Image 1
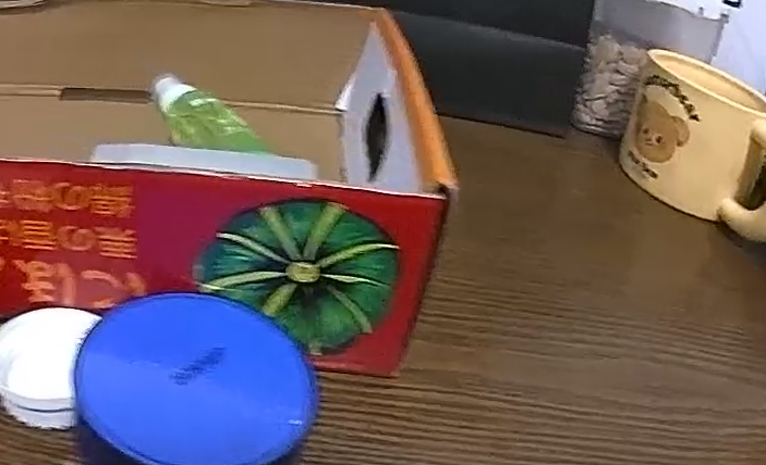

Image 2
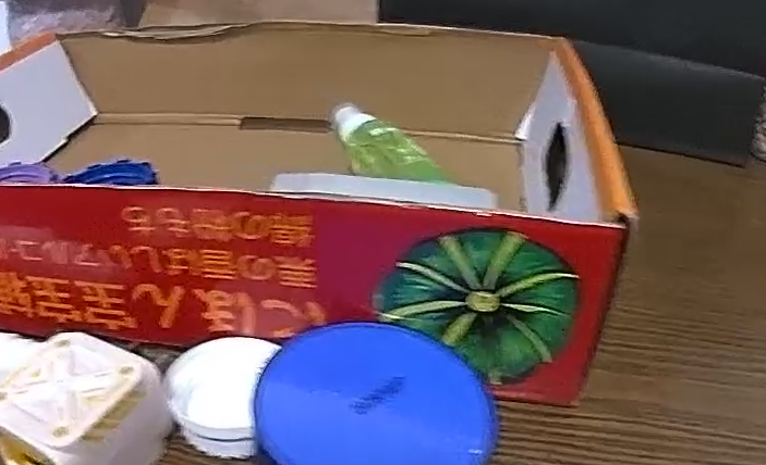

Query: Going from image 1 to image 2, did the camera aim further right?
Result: no
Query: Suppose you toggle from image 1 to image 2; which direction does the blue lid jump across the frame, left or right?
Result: right
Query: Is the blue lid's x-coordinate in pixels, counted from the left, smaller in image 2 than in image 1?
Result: no
